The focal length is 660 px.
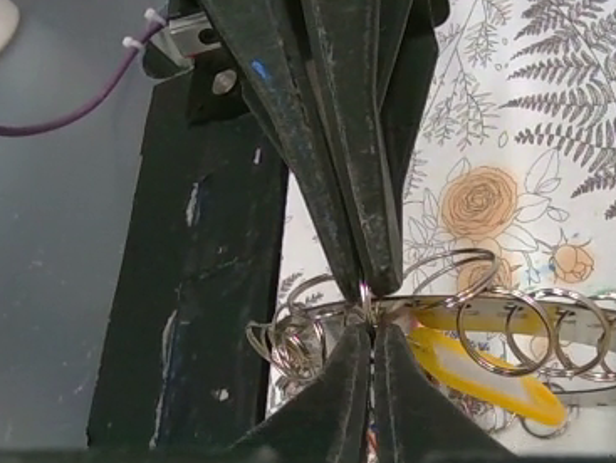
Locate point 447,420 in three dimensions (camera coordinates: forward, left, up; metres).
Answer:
(0.087, -0.019, -0.026)

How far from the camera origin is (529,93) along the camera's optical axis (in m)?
0.323

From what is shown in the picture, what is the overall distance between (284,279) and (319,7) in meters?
0.240

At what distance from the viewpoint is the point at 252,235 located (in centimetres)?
38.8

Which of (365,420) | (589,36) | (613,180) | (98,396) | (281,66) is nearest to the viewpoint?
(365,420)

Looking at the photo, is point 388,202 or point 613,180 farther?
point 613,180

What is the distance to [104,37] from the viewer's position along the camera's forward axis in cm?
59.3

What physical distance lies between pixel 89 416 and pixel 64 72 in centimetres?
33.4

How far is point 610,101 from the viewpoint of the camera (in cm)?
29.7

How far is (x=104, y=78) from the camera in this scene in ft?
1.847

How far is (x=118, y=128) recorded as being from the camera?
1.694 feet

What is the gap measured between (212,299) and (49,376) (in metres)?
0.131

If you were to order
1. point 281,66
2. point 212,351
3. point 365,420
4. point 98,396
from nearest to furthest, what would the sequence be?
point 365,420
point 281,66
point 212,351
point 98,396

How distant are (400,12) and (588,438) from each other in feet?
0.582

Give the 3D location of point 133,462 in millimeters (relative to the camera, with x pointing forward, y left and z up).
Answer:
(34, 9, -12)

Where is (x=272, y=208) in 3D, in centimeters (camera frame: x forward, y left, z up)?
(38.9, 2.0, 1.3)

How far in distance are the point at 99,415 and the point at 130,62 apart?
0.948 feet

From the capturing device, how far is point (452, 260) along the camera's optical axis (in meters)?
0.306

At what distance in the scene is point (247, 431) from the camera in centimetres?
33.1

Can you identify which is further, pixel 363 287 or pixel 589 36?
pixel 589 36

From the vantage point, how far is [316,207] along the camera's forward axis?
13.5cm

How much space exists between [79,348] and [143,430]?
0.291ft

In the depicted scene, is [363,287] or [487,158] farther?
[487,158]
